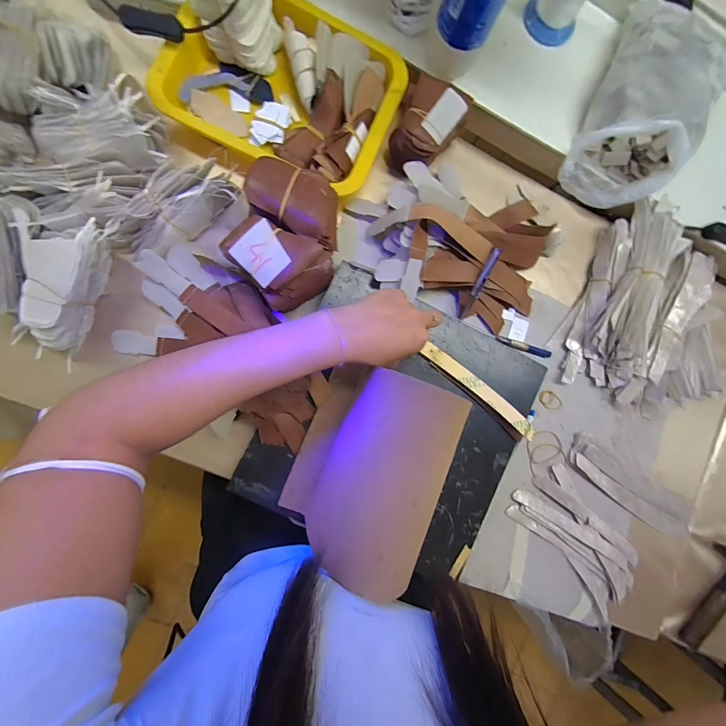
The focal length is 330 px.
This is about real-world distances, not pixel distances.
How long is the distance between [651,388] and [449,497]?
31.7 cm

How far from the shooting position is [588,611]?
448 mm

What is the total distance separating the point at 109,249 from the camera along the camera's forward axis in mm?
376

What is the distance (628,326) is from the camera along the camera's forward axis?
42.7cm

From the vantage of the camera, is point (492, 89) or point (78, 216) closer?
point (78, 216)

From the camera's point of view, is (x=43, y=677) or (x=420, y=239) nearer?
(x=43, y=677)

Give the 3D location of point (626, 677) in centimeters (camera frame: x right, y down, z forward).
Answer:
(91.9, 109.6, 114.1)

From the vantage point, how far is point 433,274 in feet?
1.334

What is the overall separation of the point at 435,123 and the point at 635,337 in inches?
14.17

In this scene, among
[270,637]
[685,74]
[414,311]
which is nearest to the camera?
[270,637]

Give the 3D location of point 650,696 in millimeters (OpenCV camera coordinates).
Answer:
(960, 1117, 1094)

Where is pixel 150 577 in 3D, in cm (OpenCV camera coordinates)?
(-67.2, 67.7, 104.3)

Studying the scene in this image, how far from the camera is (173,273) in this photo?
0.369m

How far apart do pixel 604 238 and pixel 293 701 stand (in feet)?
1.940

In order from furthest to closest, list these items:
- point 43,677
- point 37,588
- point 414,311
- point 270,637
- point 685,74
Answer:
point 685,74, point 414,311, point 270,637, point 37,588, point 43,677

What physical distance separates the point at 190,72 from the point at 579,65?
0.490 meters

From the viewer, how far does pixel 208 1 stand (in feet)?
1.138

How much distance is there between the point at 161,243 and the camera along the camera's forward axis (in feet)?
1.177

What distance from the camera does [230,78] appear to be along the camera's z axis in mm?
401

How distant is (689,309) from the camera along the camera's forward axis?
453mm

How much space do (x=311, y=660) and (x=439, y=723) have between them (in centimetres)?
9.1

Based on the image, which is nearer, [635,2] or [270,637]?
[270,637]

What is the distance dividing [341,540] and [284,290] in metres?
0.247
